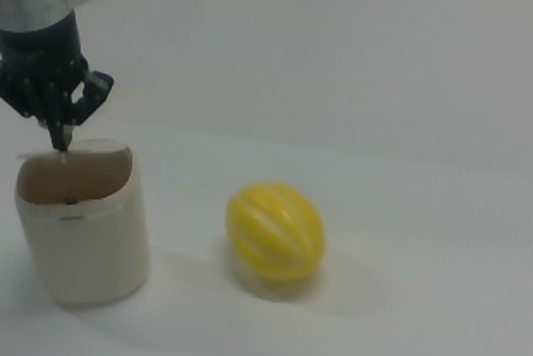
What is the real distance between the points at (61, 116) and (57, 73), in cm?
5.7
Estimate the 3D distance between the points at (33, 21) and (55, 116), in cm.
14.5
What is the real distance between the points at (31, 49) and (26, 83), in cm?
6.7
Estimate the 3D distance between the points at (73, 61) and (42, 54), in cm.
3.8
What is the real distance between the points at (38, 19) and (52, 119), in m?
0.158
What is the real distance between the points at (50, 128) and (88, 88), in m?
0.073
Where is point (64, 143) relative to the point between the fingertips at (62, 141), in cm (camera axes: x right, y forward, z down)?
0.3, -1.5, 0.2
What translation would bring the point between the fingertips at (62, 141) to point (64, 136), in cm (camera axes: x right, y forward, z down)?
0.3, -1.8, -0.5
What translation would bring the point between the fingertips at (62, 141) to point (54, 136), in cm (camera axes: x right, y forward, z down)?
-0.7, -2.0, -0.4
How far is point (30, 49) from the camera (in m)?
0.923
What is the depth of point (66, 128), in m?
1.035
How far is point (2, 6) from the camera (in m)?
0.882
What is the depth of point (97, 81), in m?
0.979
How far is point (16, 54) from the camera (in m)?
0.932
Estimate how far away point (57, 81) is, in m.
0.974
